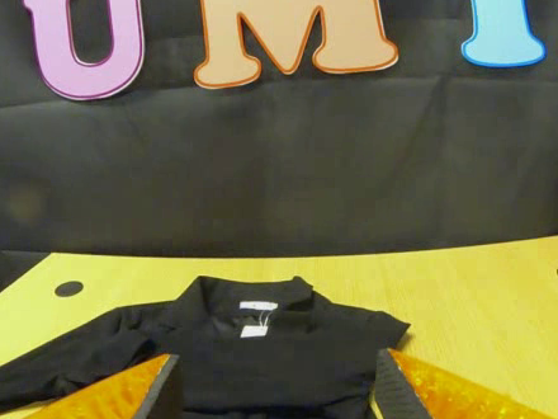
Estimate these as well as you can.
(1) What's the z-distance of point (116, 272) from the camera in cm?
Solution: 68.1
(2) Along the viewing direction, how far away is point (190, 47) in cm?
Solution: 65.6
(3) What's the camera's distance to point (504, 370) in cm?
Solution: 36.1
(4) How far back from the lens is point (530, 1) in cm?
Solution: 56.4
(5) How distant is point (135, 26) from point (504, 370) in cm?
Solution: 79.6
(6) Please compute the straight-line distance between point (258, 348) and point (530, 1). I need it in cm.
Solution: 77.1
